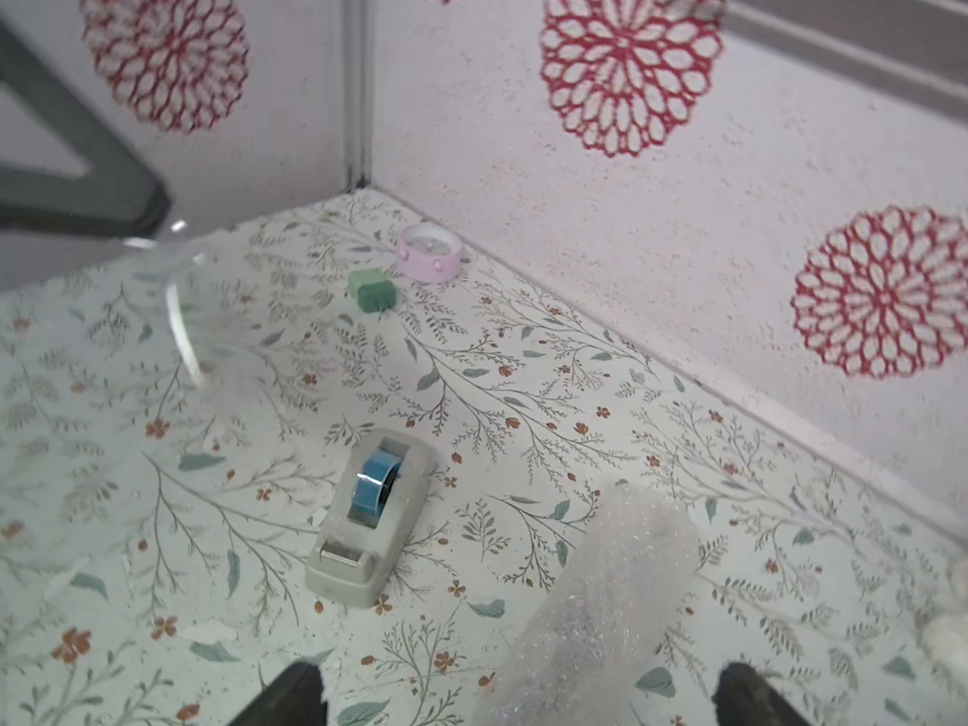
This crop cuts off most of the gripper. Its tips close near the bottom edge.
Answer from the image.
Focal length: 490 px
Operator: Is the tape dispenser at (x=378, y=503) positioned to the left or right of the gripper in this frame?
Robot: Left
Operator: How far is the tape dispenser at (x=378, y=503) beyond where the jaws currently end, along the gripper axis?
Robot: About 225 mm
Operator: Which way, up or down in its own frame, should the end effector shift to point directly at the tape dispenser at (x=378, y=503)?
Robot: Down
